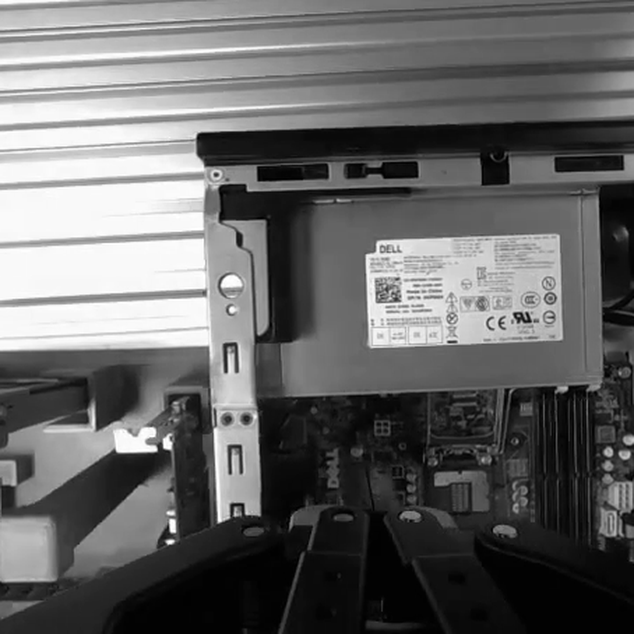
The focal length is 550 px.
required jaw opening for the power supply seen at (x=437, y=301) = 0.077 metres.
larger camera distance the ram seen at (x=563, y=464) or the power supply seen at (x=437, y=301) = The ram.
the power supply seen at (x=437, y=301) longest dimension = 0.125 metres.
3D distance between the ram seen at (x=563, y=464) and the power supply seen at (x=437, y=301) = 0.207 metres.
